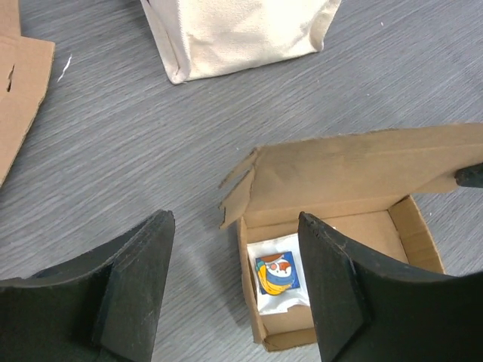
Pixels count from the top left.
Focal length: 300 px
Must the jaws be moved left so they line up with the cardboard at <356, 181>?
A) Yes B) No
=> B
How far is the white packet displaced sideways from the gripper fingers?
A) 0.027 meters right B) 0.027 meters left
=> A
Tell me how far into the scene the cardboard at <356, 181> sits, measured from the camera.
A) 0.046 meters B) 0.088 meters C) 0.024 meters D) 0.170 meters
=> D
